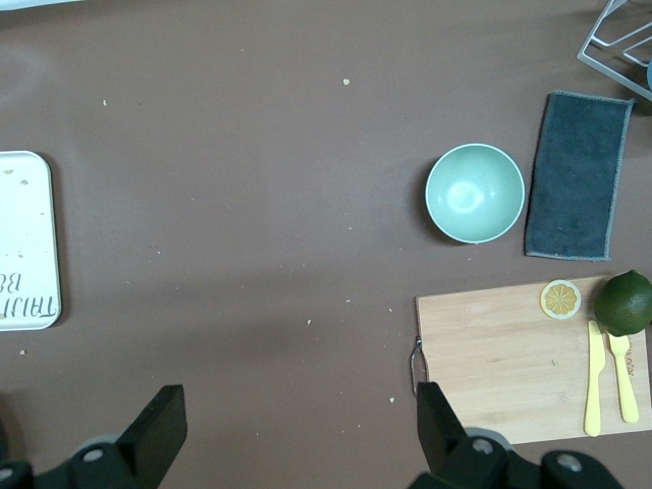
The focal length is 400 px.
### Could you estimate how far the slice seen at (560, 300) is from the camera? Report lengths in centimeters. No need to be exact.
roughly 57 centimeters

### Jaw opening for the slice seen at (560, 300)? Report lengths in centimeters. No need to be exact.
roughly 6 centimeters

